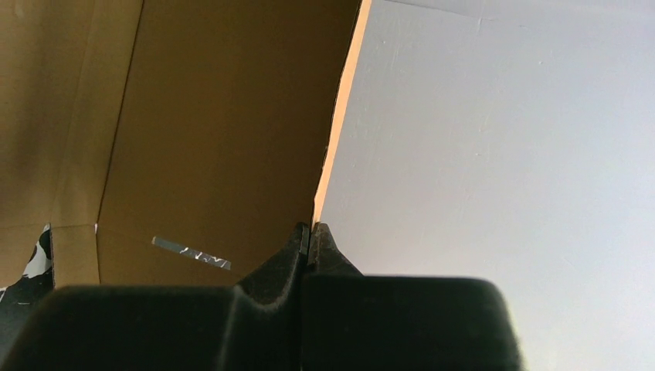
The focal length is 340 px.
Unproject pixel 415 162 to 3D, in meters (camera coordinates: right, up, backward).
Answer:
(0.154, 0.046, -0.590)

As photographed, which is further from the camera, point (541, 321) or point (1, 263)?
point (541, 321)

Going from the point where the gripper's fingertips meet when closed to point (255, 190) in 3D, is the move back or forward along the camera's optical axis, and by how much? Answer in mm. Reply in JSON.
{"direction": "forward", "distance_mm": 21}

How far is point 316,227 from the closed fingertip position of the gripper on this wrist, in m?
0.016

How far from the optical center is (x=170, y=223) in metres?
0.183

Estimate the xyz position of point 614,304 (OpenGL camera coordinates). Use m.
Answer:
(0.491, -0.197, -0.568)

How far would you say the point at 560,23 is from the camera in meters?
0.492

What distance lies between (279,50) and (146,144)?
0.089 meters

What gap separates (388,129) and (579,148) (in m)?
0.303

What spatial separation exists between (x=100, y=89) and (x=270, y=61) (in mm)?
91

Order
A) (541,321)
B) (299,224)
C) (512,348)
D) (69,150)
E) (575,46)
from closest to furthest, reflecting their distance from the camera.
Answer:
(512,348) < (299,224) < (69,150) < (575,46) < (541,321)

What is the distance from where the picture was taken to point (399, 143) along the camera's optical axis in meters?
0.588

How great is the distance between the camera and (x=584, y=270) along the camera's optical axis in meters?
0.567

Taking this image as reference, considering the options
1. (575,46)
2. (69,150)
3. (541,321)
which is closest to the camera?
(69,150)

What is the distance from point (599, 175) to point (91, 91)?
661 mm

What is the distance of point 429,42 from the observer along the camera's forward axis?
1.769 feet

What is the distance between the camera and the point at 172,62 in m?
0.178

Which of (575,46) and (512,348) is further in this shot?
(575,46)

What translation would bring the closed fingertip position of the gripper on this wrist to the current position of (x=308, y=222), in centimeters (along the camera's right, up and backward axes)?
(-0.2, 0.1, -1.3)

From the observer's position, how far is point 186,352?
0.096ft

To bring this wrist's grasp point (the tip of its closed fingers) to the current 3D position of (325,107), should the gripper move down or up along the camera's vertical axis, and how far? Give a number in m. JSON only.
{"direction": "up", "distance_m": 0.057}

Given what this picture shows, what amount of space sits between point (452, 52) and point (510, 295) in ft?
1.443

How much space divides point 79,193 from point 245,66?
11.1cm

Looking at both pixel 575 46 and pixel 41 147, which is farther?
pixel 575 46

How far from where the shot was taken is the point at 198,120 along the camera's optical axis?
0.577 feet

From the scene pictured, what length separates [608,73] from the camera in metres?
0.494

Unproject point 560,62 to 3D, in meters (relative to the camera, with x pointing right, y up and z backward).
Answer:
(0.354, 0.192, -0.505)
